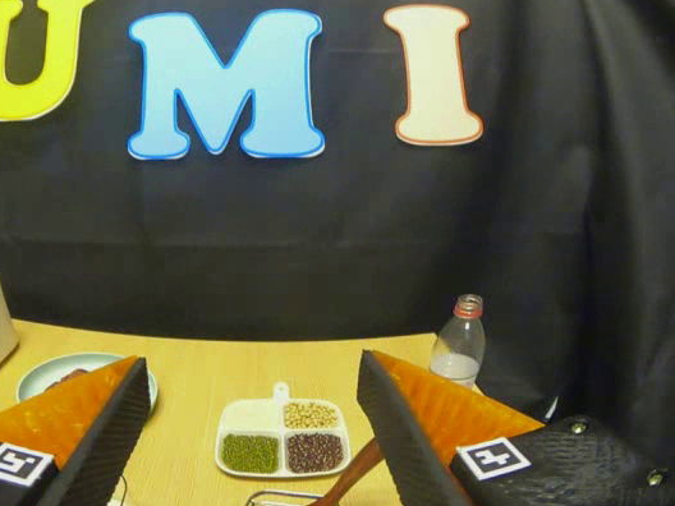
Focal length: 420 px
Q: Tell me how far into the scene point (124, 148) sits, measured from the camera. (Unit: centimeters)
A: roughly 65.4cm
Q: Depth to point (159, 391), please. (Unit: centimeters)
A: roughly 53.1cm
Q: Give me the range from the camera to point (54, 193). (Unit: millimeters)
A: roughly 654mm
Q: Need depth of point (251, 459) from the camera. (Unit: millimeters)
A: roughly 423mm
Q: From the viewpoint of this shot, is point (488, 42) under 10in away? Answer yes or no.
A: no
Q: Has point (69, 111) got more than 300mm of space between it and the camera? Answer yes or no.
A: yes
